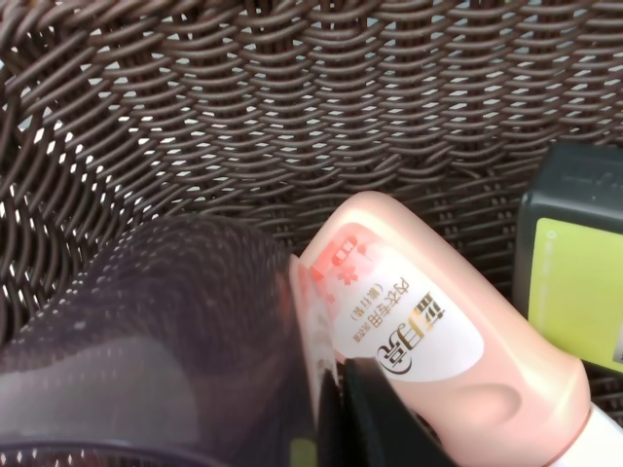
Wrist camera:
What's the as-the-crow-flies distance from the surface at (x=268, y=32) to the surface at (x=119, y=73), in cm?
5.1 centimetres

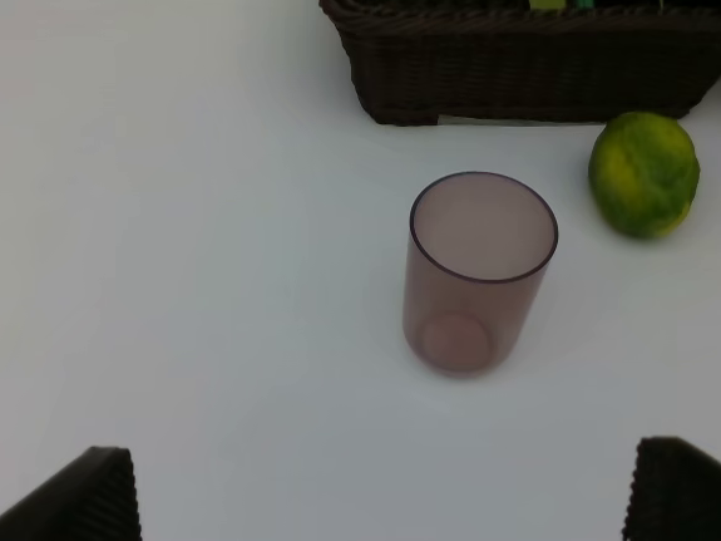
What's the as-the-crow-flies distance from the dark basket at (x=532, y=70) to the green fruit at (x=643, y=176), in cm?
10.3 centimetres

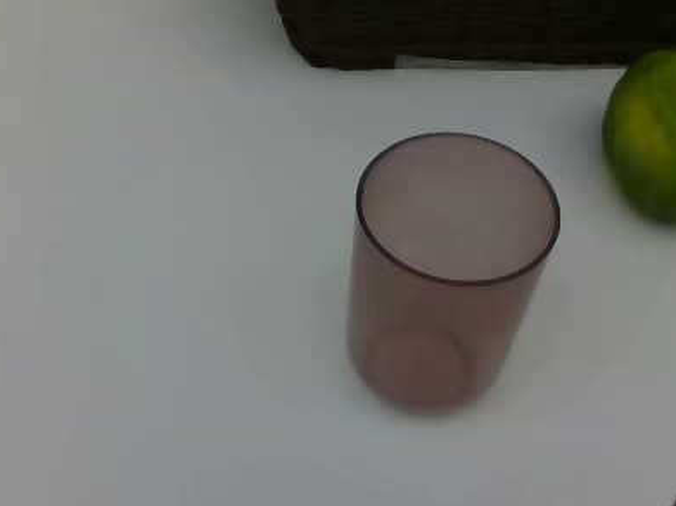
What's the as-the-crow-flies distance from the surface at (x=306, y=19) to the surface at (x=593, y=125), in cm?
14.8 centimetres

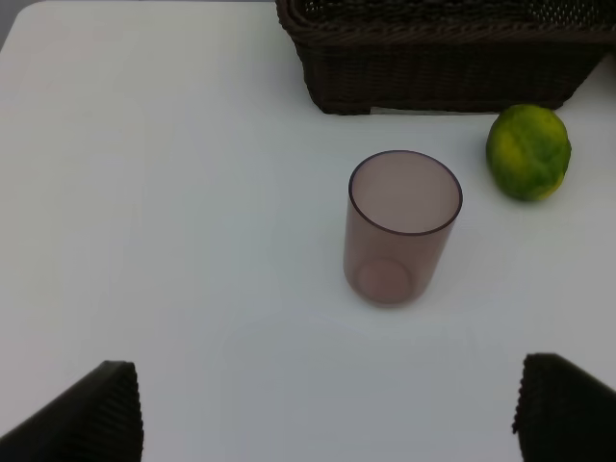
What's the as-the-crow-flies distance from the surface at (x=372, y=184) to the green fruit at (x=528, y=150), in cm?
14.3 centimetres

